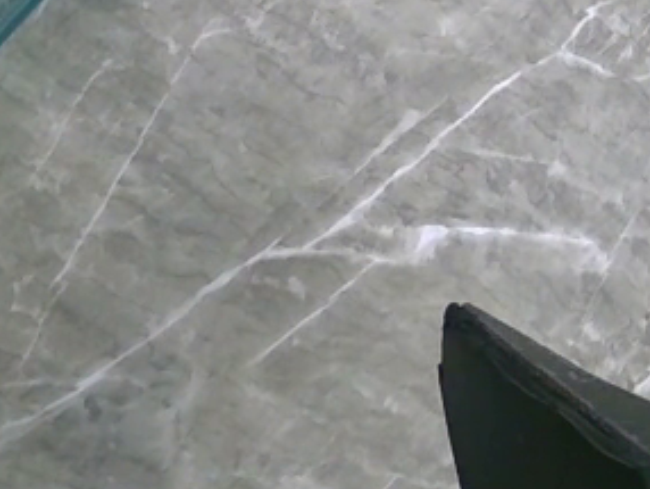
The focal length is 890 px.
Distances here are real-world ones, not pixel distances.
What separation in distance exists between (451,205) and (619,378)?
4.53 inches

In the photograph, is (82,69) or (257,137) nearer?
(82,69)

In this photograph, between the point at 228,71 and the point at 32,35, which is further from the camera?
the point at 228,71

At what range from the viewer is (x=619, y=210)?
1.243 ft

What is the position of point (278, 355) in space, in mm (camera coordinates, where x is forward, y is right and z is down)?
(304, -16, 38)

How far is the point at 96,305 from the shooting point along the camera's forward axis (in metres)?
0.270

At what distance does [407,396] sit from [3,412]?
14.6 centimetres

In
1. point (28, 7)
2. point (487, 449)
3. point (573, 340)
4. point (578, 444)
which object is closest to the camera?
point (578, 444)

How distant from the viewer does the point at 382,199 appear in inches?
12.58

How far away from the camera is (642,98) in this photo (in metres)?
0.380

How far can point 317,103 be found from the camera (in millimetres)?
303

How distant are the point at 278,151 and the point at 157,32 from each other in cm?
5.6

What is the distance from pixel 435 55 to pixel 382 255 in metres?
0.075

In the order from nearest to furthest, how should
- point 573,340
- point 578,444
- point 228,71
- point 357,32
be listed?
point 578,444, point 228,71, point 357,32, point 573,340

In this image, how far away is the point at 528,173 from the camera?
35.3 centimetres

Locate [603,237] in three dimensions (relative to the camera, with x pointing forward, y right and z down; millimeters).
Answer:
(376, 111, -3)

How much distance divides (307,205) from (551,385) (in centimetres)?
20.0

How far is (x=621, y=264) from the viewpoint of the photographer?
0.382m

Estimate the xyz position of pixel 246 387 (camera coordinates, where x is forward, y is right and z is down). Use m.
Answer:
(0.299, -0.027, 0.048)

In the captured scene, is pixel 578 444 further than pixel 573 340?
No

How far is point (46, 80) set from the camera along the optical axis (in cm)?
25.6

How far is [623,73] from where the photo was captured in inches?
14.71

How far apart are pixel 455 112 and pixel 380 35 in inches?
1.65
